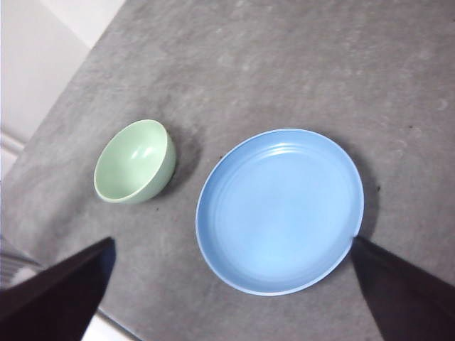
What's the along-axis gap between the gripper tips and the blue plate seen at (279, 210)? 23.1cm
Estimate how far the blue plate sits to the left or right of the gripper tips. Right: 5.4cm
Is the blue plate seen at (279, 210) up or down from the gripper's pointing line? Down
